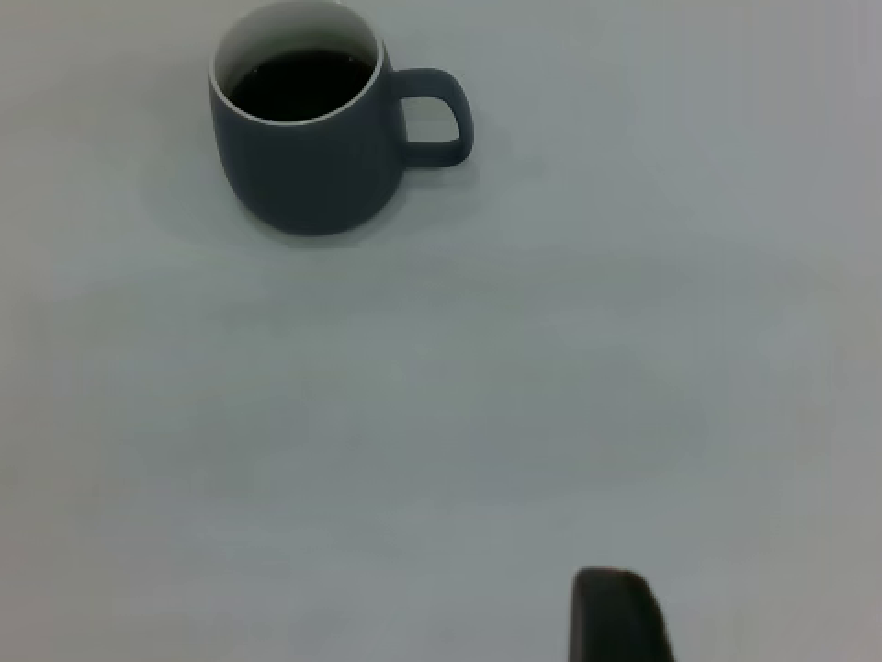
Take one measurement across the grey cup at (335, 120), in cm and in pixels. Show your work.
Actual span ≈ 11.3 cm
Opposite edges: (265, 8), (387, 203)
Apparent span = sqrt((387 - 265)^2 + (203 - 8)^2) = 230 px
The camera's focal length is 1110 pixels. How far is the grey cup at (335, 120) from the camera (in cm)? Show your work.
Depth = focal length * actual span / apparent span = 1110 * 11.3 / 230 = 54.5 cm
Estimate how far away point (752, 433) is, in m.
0.508
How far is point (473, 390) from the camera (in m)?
0.520
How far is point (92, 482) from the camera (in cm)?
50.1
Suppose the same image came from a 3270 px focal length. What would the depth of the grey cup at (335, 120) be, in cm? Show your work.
Depth = focal length * actual span / apparent span = 3270 * 11.3 / 230 = 160.7 cm
